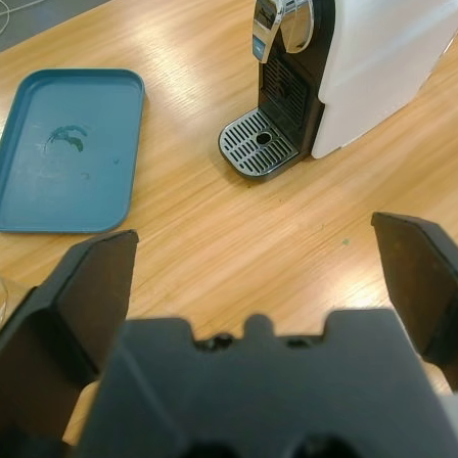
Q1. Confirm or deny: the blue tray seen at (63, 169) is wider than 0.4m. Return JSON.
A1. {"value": false}

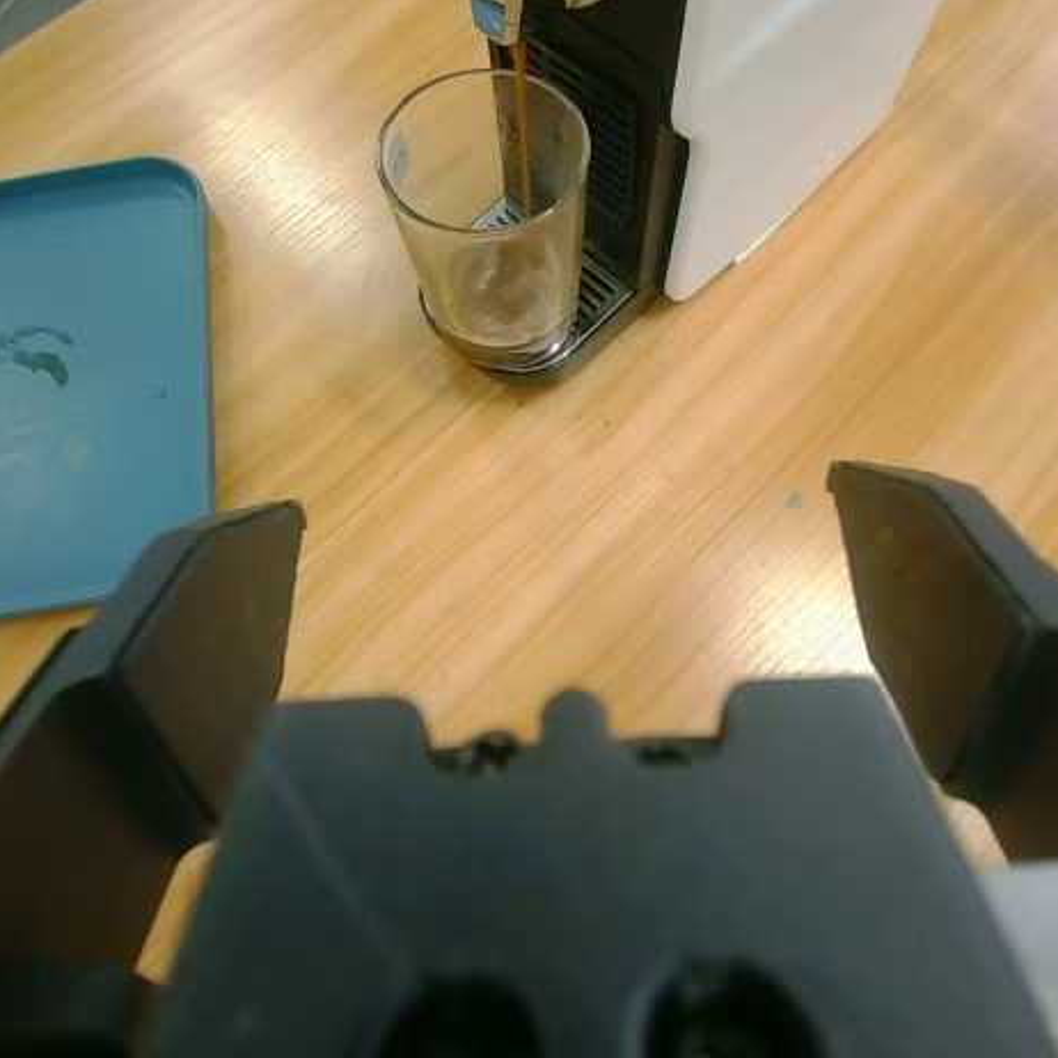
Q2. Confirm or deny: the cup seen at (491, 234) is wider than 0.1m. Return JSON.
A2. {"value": false}

